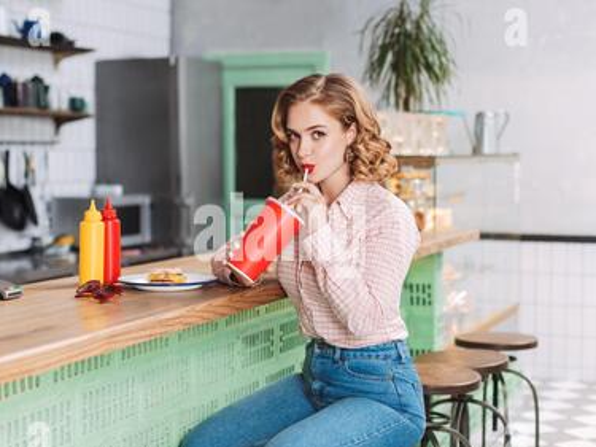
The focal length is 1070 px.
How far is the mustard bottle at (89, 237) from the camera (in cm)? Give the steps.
Endpoints: (92, 199), (91, 281)
Physical size ≈ 20.4 cm
Size in pixels = √((92 − 91)² + (281 − 199)²) = 82 px
Depth = focal length × physical size ÷ size in pixels = 1070 × 20.4 ÷ 82 = 266.2 cm
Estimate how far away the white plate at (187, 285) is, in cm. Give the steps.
Endpoints: (120, 282), (213, 281)
Physical size ≈ 24.0 cm
Size in pixels = √((213 − 120)² + (282 − 281)²) = 93 px
Depth = focal length × physical size ÷ size in pixels = 1070 × 24.0 ÷ 93 = 276.1 cm
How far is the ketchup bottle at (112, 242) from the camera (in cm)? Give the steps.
Endpoints: (108, 198), (111, 285)
Physical size ≈ 22.2 cm
Size in pixels = √((111 − 108)² + (285 − 198)²) = 87 px
Depth = focal length × physical size ÷ size in pixels = 1070 × 22.2 ÷ 87 = 273.0 cm
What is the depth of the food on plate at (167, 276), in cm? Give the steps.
Endpoints: (147, 275), (185, 275)
Physical size ≈ 10.0 cm
Size in pixels = 185 − 147 = 38 px
Depth = focal length × physical size ÷ size in pixels = 1070 × 10.0 ÷ 38 = 281.6 cm
